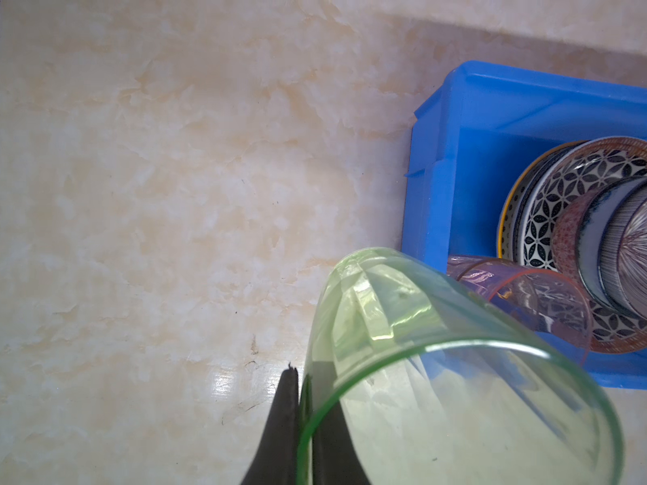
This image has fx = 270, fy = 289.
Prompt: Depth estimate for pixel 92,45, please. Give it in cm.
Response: I'd estimate 26.1 cm.

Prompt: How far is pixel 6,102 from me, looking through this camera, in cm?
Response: Around 25.2 cm.

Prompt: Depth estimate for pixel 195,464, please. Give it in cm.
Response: Pixel 195,464 sits about 30.5 cm away.

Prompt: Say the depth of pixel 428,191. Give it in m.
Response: I'd say 0.231 m.

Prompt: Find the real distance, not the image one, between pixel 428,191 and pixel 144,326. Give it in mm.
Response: Looks like 314 mm.

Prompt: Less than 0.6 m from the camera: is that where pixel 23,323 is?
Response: yes

